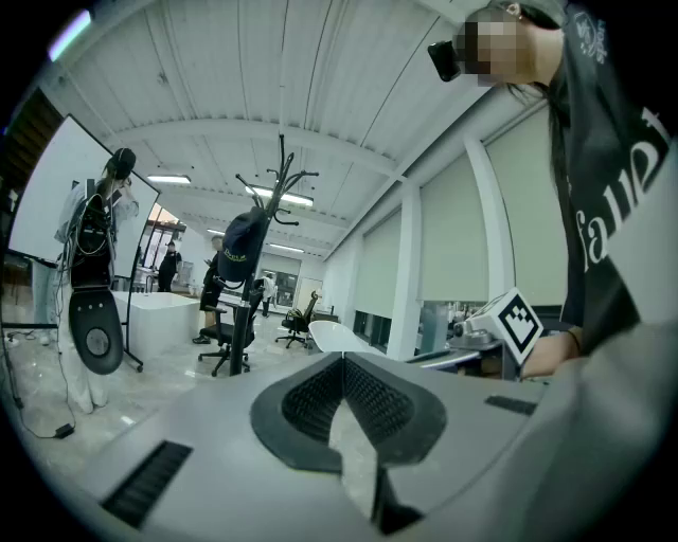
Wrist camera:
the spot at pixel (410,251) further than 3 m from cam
No.

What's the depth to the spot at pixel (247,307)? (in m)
0.61

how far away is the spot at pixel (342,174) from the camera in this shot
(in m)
2.32

